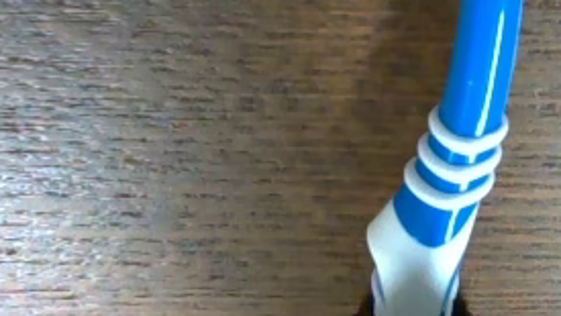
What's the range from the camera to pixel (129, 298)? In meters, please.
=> 0.104 meters
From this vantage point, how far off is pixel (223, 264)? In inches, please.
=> 3.8 inches
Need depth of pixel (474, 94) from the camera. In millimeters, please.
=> 68 millimeters
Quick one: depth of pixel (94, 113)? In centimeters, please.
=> 8.5 centimeters
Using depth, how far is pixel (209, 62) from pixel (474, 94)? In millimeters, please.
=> 30 millimeters
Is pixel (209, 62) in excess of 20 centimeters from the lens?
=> No
